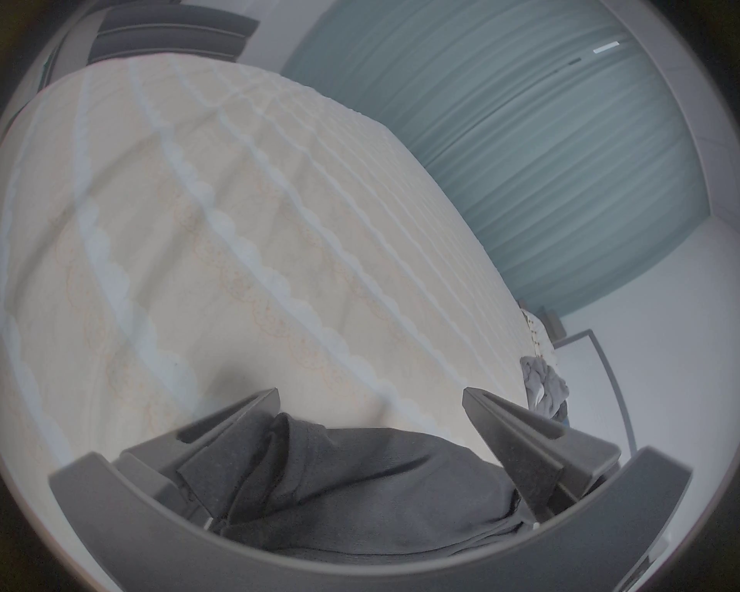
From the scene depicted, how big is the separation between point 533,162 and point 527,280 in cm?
94.5

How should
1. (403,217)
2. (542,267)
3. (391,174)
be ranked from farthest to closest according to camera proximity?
(542,267), (391,174), (403,217)

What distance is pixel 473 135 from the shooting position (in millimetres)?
1014

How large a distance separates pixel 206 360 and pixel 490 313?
0.557 m

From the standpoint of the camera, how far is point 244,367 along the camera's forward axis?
0.089m

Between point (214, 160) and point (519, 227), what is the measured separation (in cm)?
172.2

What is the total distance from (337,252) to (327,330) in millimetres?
75

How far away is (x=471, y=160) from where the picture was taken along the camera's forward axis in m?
1.110

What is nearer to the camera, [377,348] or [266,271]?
[266,271]

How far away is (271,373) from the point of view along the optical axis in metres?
0.098

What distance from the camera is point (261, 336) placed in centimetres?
10.3

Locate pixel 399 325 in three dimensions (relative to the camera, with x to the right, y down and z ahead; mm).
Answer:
(29, 28, 191)

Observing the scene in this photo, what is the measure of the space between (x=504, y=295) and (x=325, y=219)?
934 mm

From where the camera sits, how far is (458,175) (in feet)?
3.924

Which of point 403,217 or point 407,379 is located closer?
point 407,379

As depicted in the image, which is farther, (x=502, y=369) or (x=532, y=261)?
(x=532, y=261)

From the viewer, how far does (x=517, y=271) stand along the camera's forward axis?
1420 mm

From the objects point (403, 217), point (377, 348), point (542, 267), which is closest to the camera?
point (377, 348)

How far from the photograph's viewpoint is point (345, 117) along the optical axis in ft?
1.510

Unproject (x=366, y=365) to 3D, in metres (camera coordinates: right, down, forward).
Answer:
(-0.002, 0.051, 0.144)

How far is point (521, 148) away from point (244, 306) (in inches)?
66.66

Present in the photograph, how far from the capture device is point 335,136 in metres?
0.313

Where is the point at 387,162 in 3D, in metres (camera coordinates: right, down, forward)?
(0.047, -0.349, 0.460)
